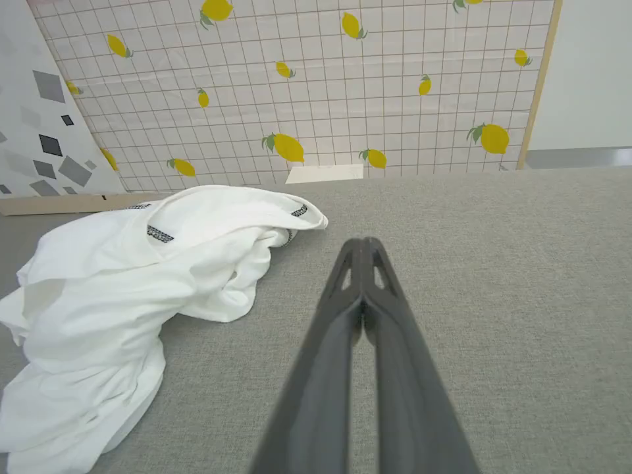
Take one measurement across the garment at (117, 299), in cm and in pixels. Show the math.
Actual span ≈ 11.8 cm
Endpoints: (48, 232), (163, 344)
Span in pixels = √((163 − 48)² + (344 − 232)²) = 161 px
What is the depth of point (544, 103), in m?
1.02
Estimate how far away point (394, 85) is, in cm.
83.8
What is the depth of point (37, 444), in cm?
18.0
